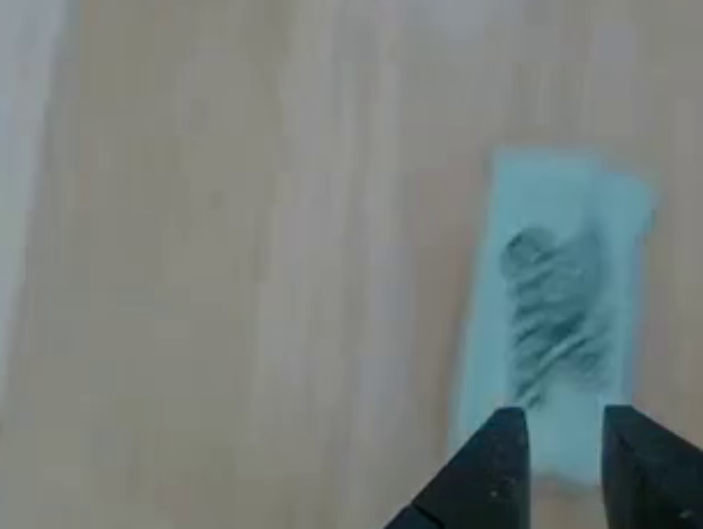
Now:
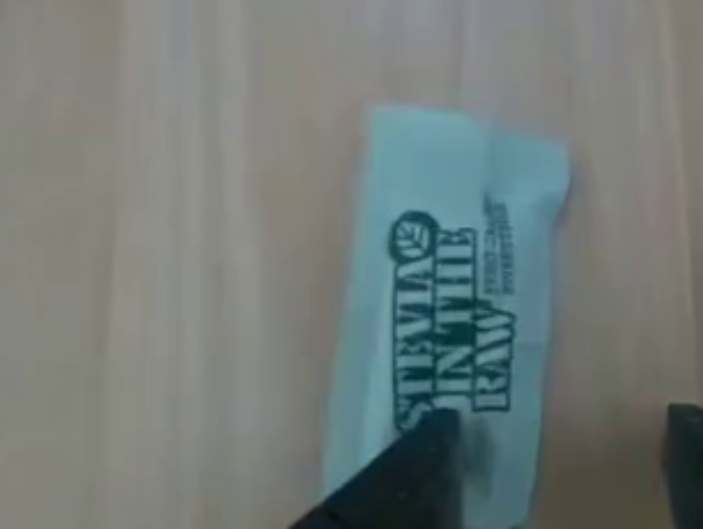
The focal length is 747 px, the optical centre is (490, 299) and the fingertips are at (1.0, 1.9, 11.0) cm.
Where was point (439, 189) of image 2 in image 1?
[552, 213]
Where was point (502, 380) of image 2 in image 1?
[592, 371]
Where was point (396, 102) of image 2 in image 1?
[518, 142]
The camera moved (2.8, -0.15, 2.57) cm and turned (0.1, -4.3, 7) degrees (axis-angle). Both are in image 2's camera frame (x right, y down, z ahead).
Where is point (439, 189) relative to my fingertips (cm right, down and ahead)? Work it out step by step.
In image 1: (552, 213)
Lens distortion: small
With the camera's turn undone = (552, 213) rotated by (-0.1, 4.3, -7) degrees = (598, 203)
Parallax in x = 598 - 439 = 159 px
Pixels from centre = 598 - 490 = 108 px
Depth = (focal length · move right - pixels from centre · move ahead) / parallax = (747 · 2.8 - 108 · 2.57) / 159 = (2091.6 - 277.56) / 159 = 1814.04 / 159 = 11.4 cm
Right of the camera = (x - centre x) · depth / focal length = (439 - 490) · 11.4 / 747 = -0.8 cm
Down from the camera = (y - centre y) · depth / focal length = (189 - 299) · 11.4 / 747 = -1.7 cm
From the fingertips = (right, down, depth) - fingertips = (-0.8, -1.7, 11.4) - (1.0, 1.9, 11.0) = (-1.8, -3.6, 0.4) cm
Between the fingers? no
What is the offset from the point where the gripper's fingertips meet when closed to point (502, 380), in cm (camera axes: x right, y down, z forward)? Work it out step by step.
In image 1: (592, 371)
Lens distortion: small
With the camera's turn undone = (592, 371) rotated by (-0.1, 4.3, -7) degrees = (658, 357)
Parallax in x = 658 - 502 = 156 px
Pixels from centre = 658 - 490 = 168 px
Depth = (focal length · move right - pixels from centre · move ahead) / parallax = (747 · 2.8 - 168 · 2.57) / 156 = (2091.6 - 431.76) / 156 = 1659.84 / 156 = 10.6 cm
Right of the camera = (x - centre x) · depth / focal length = (502 - 490) · 10.6 / 747 = 0.2 cm
Down from the camera = (y - centre y) · depth / focal length = (380 - 299) · 10.6 / 747 = 1.1 cm
From the fingertips = (right, down, depth) - fingertips = (0.2, 1.1, 10.6) - (1.0, 1.9, 11.0) = (-0.8, -0.8, -0.4) cm
Between the fingers? yes
